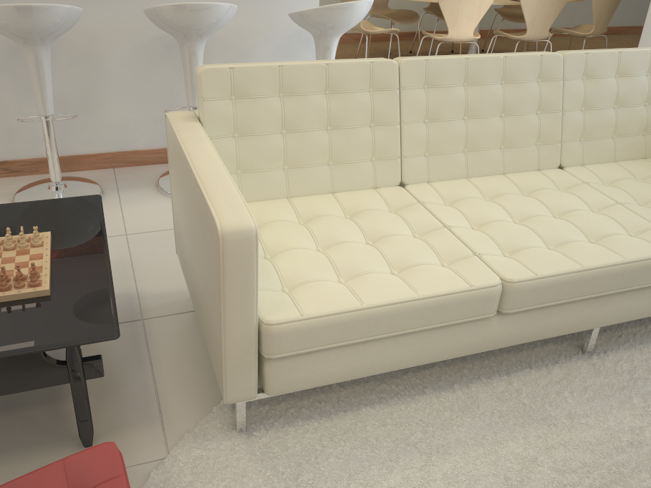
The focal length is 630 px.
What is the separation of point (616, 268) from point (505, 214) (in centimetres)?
45

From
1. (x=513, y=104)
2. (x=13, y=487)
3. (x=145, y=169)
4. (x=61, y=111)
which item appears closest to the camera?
(x=13, y=487)

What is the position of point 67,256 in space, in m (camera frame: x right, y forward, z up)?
(-0.82, 2.01, -0.04)

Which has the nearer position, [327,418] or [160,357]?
[327,418]

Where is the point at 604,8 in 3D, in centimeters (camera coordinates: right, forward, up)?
(246, 557, 208)

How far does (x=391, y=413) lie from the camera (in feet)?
6.79

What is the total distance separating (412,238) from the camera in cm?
220

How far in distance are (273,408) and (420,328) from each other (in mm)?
540

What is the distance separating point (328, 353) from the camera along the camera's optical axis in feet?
6.17

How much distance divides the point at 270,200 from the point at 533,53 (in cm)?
129

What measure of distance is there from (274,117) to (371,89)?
41 cm

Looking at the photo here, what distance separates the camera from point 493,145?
105 inches

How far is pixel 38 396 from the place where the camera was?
205 cm

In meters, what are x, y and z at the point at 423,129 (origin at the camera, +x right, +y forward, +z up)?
(0.39, 2.55, 0.46)

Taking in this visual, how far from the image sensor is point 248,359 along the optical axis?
1.78m

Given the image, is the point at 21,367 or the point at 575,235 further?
the point at 575,235

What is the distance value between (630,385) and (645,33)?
11.9 feet

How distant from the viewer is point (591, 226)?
235cm

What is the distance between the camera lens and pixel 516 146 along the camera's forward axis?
2714 millimetres

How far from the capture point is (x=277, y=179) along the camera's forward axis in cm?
237

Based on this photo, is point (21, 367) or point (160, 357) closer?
point (21, 367)

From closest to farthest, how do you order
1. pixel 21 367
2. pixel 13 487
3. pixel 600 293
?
pixel 13 487
pixel 21 367
pixel 600 293

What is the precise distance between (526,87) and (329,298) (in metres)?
1.43
